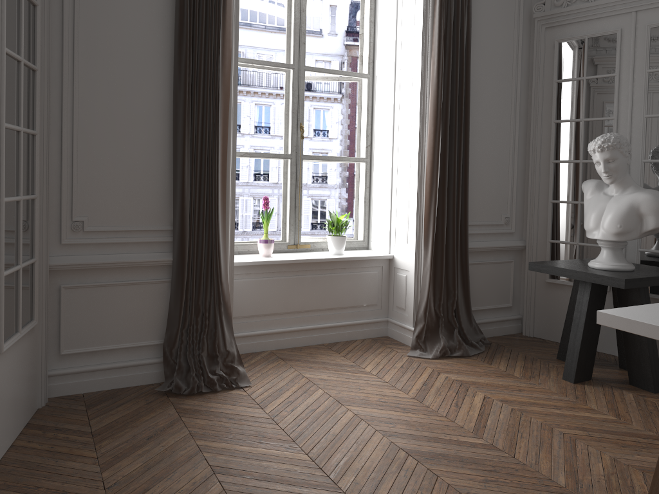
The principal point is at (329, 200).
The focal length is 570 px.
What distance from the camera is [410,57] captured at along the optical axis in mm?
4551

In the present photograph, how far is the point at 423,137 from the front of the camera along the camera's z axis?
4.44 m

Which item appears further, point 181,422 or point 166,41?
point 166,41

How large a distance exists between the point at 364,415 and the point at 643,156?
2.85 m

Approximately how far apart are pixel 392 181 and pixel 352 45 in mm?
3698

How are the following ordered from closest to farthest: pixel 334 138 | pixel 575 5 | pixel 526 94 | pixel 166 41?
pixel 166 41, pixel 575 5, pixel 526 94, pixel 334 138

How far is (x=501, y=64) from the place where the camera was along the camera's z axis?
4810 millimetres

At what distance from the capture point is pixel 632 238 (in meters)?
3.71

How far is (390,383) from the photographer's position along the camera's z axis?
12.0ft

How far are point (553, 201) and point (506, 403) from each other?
199 centimetres

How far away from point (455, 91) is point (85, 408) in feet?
10.9

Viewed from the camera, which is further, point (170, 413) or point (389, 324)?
point (389, 324)

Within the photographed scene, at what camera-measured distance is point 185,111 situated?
3482 millimetres

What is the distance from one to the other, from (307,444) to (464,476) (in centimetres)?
76

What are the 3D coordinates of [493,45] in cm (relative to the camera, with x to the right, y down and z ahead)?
(137, -130, 476)

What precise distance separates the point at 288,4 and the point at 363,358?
2920mm

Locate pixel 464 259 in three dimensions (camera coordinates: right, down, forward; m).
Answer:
(1.08, 0.47, 4.54)

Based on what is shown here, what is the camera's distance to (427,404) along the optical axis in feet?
10.9

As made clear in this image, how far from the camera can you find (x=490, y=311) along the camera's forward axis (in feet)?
16.0

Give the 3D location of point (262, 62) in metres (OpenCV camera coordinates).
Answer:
(-0.53, -1.10, 4.52)

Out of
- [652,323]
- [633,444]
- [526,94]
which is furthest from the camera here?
[526,94]

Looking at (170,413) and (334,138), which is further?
(334,138)

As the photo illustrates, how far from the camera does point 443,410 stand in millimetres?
3259
